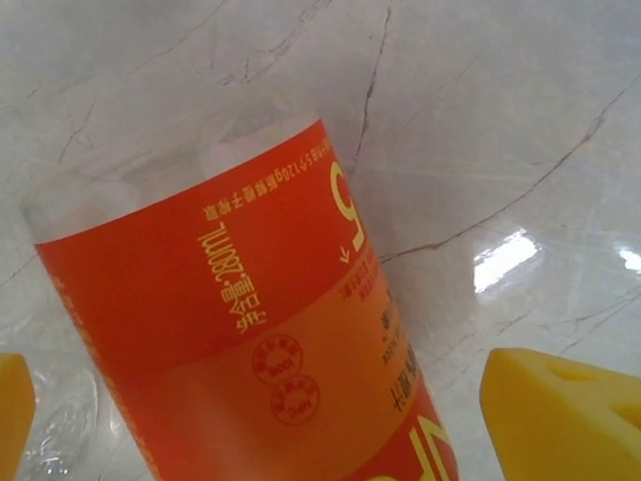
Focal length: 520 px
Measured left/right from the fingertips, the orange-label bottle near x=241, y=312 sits 0.1 in left.
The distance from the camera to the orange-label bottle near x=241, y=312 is 3.0 in.
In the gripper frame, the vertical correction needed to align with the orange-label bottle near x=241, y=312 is 0.8 in up.
